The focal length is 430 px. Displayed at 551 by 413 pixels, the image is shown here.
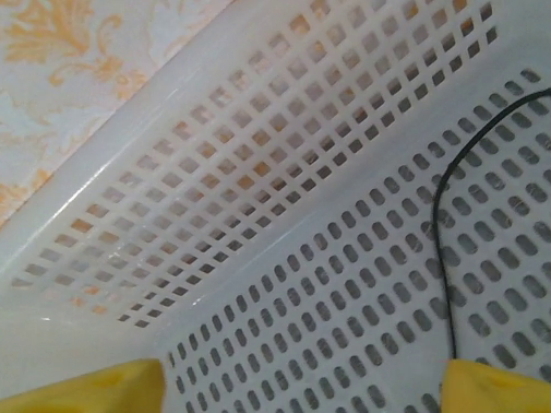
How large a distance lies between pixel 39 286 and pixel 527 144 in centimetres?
23.8

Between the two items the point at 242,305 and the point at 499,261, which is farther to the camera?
the point at 242,305

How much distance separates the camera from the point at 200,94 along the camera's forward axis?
17.2 centimetres

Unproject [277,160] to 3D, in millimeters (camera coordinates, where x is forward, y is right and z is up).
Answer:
(212, 1, 23)

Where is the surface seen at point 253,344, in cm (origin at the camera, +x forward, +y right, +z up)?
(22.7, -1.1, -7.4)

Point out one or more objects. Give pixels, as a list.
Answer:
- black cable [438,235]

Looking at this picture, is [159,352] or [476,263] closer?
[476,263]

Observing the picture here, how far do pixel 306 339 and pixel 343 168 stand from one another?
0.296 ft

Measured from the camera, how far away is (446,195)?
7.95 inches

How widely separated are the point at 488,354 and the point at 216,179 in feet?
0.475

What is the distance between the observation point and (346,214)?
0.731 feet

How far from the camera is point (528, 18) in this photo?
19.5cm

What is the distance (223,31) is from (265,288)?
131 mm

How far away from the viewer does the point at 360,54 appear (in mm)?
189

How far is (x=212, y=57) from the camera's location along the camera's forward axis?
16.5 centimetres

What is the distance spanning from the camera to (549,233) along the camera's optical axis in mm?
177

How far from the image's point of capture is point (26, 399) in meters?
0.073

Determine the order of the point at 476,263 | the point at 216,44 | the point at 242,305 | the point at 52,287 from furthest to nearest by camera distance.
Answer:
the point at 242,305
the point at 52,287
the point at 476,263
the point at 216,44
